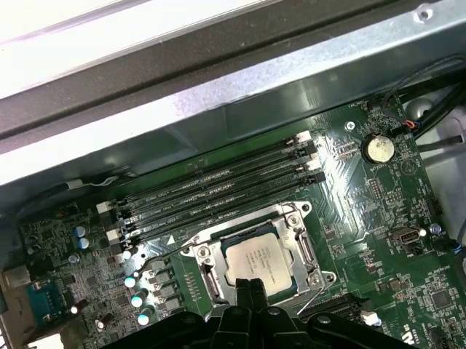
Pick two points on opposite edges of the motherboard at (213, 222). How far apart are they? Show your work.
Real size ≈ 31.6 cm
Edge pixels: (21, 223), (441, 222)
Apparent size = √((441 − 21)² + (223 − 222)²) = 420 px
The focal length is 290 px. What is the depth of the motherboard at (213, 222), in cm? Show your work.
Depth = focal length × real size / apparent size = 290 × 31.6 / 420 = 21.8 cm
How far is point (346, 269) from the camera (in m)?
0.215
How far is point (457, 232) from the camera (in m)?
0.229
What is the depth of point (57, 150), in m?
0.066
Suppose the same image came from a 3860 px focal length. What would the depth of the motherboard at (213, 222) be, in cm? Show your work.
Depth = focal length × real size / apparent size = 3860 × 31.6 / 420 = 290.4 cm
